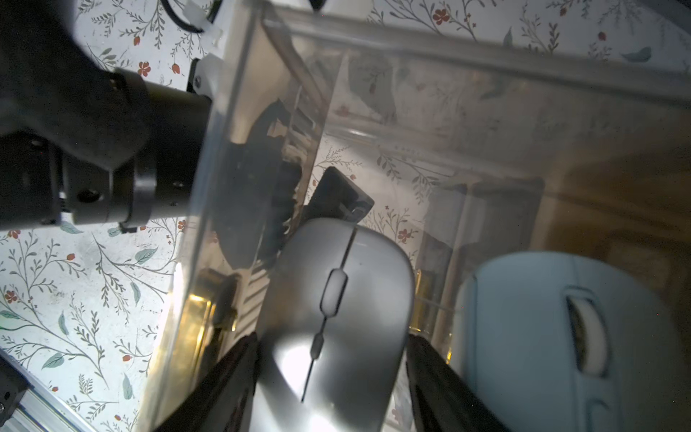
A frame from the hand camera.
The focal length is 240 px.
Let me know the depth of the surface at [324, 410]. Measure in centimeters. roughly 7.6 cm
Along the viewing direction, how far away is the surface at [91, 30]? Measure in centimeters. roughly 28.0 cm
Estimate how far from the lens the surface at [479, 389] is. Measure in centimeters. roughly 6.8 cm
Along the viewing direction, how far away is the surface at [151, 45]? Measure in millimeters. roughly 274 mm
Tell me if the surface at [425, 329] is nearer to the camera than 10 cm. nope
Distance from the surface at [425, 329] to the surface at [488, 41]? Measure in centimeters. roughly 28.5 cm
